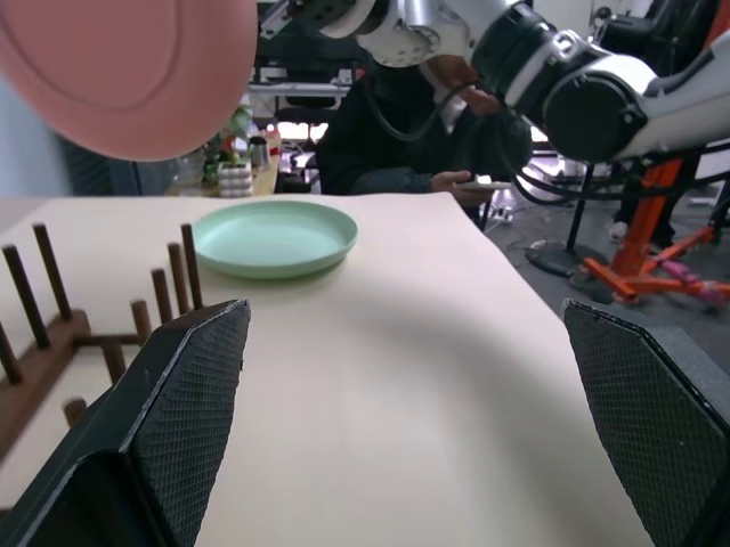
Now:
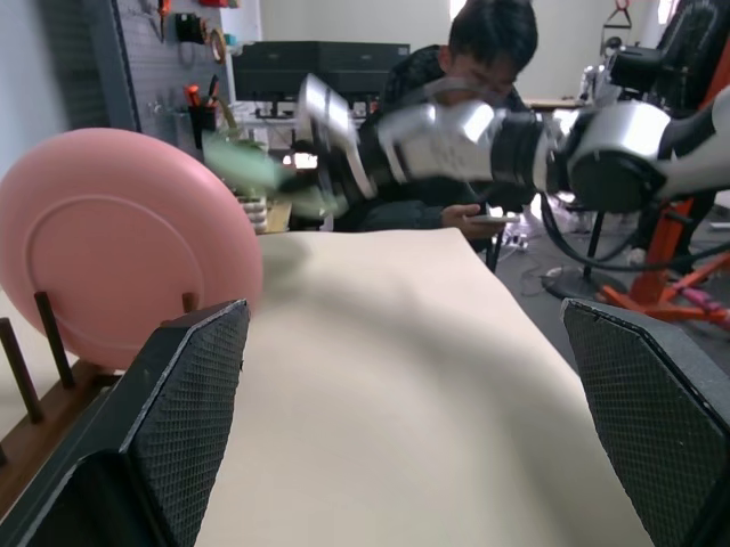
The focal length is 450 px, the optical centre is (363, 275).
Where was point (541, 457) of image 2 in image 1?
[536, 408]
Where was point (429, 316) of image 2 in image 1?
[422, 276]
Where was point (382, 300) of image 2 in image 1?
[375, 260]
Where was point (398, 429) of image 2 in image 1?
[395, 382]
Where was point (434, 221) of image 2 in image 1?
[423, 188]
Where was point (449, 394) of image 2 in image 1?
[445, 350]
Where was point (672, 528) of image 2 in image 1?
on the gripper
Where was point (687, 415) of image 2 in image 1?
on the gripper
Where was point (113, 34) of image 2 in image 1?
out of view
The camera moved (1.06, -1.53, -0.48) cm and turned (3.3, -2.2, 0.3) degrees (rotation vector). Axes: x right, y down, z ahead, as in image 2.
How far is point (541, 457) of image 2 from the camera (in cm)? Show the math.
In image 1: (536, 408)
Lens distortion: small
Without the rotation = (536, 408) rotated by (-3.3, 2.2, -0.3) degrees = (560, 438)
Shift in x = 560 − 541 = 19 px
Pixels from centre = 560 − 363 = 197 px
Depth = (focal length × move right − pixels from centre × move ahead) / shift = (450 × 1.06 − 197 × (-0.48)) / 19 = (477 − (-94.56)) / 19 = 571.56 / 19 = 30.1 cm
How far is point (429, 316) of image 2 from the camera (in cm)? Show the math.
In image 1: (422, 276)
Lens distortion: small
Without the rotation = (422, 276) rotated by (-3.3, 2.2, -0.3) degrees = (440, 302)
Shift in y = 302 − 316 = -14 px
Pixels from centre = 302 − 275 = 27 px
Depth = (focal length × move down − pixels from centre × move ahead) / shift = (450 × (-1.53) − 27 × (-0.48)) / (-14) = (-688.5 − (-12.96)) / (-14) = -675.54 / (-14) = 48.3 cm
